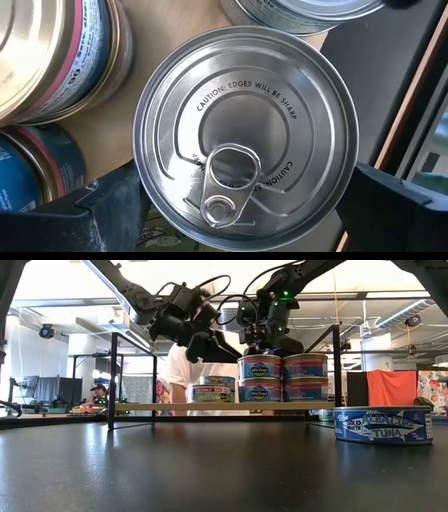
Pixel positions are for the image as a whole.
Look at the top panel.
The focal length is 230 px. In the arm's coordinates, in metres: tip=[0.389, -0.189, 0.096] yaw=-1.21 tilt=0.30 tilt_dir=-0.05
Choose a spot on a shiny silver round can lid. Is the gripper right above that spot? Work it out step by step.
Shiny silver round can lid: at (244, 136)
Going straight down, the gripper lands at: (244, 164)
Error right in the image ≈ -0.005 m
Error up in the image ≈ 0.016 m
Image right, in the arm's axes = (cos(yaw), sin(yaw)) = (cos(-1.21), sin(-1.21)) = (0.353, -0.936)
Image up, in the arm's axes = (-sin(yaw), cos(yaw)) = (0.936, 0.353)
Move = error right × image right + error up × image up = -0.005 × (0.353, -0.936) + 0.016 × (0.936, 0.353) = (0.013, 0.010) m
New position = tip + move = (0.389, -0.189) + (0.013, 0.010) = (0.402, -0.179) m
Distance to move = √(0.013² + 0.010²) = 0.016 m
Lined up (within 0.02 m)? 0.016 < 0.02, so yes
